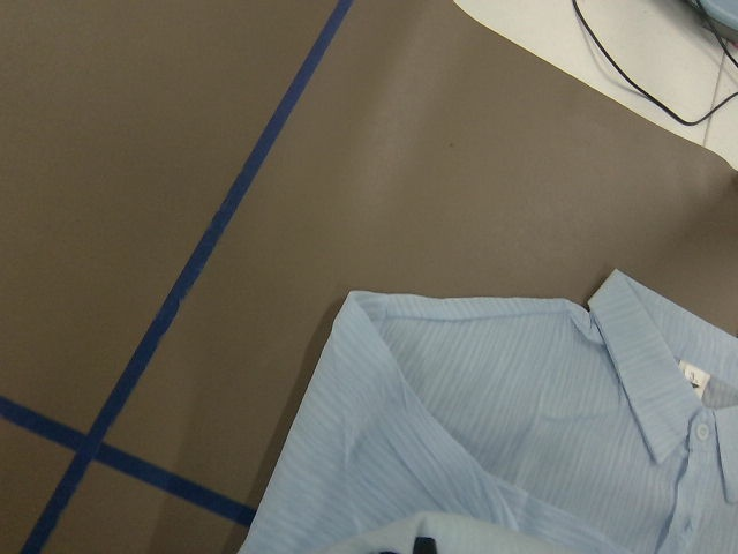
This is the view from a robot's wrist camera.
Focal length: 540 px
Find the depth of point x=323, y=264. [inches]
14.0 in, roughly.
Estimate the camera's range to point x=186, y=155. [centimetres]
Approximately 35.2 cm.
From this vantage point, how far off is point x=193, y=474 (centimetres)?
The camera is 30.6 cm from point x=193, y=474.
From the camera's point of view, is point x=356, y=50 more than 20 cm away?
yes
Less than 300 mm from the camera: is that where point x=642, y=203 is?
no
